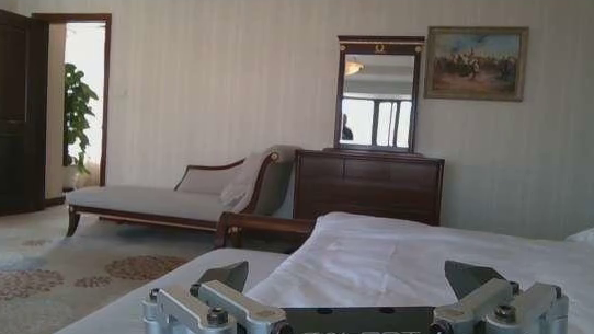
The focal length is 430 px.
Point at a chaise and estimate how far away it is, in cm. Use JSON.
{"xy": [250, 184], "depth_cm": 330.7}
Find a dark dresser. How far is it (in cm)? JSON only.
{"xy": [377, 184], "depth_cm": 331.8}
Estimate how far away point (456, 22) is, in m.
3.589
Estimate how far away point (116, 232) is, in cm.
382.5
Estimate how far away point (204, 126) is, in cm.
408.1
